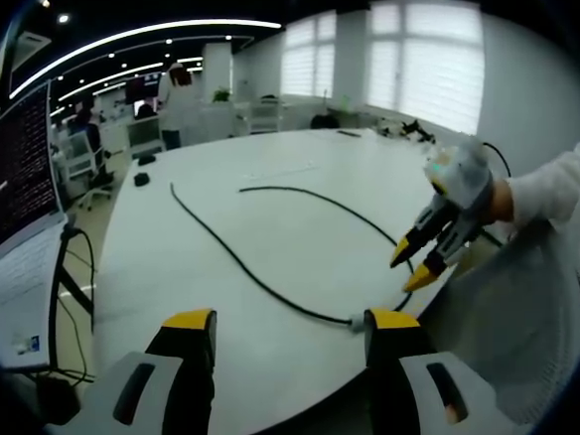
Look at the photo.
| the surface at (254, 39) camera range | 13.0ft |
| the surface at (306, 100) observed depth | 11.4ft |
| estimated 3D distance, the surface at (423, 83) to the surface at (300, 68) | 7.9ft |
| closer to viewer the surface at (423, 83) vs the surface at (382, 151) | the surface at (382, 151) |
| the surface at (300, 68) vs the surface at (159, 254) closest | the surface at (159, 254) |
| distance between the surface at (254, 39) and the surface at (331, 93) | 10.7ft |
| sensor-to-surface at (331, 93) distance | 9.7ft |
| Distance (the surface at (159, 254), the surface at (382, 151)) | 3.7ft |
